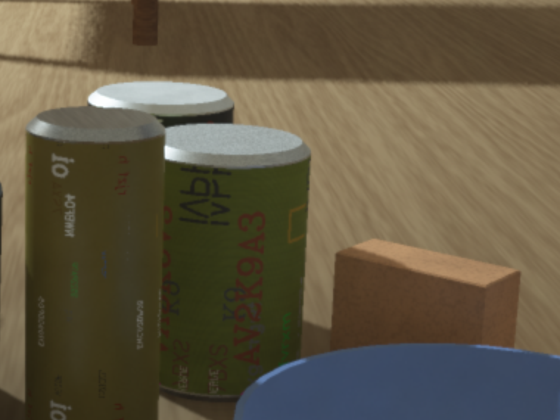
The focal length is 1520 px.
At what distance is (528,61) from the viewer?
5.502 ft

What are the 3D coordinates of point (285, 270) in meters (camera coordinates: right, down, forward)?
(0.002, 0.026, 0.652)

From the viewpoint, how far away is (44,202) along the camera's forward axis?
55.9 centimetres

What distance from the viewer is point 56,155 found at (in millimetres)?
552

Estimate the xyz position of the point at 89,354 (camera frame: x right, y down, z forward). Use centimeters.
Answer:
(-7.2, 5.4, 56.8)

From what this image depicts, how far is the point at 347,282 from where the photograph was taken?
66.0 centimetres

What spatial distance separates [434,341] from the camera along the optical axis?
0.641 meters

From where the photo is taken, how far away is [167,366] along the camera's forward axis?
657 mm

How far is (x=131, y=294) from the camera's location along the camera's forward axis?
569 mm

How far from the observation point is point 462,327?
24.87 inches

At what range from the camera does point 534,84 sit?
1524 millimetres

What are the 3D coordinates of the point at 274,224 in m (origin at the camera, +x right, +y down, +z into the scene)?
(-0.002, 0.006, 0.642)
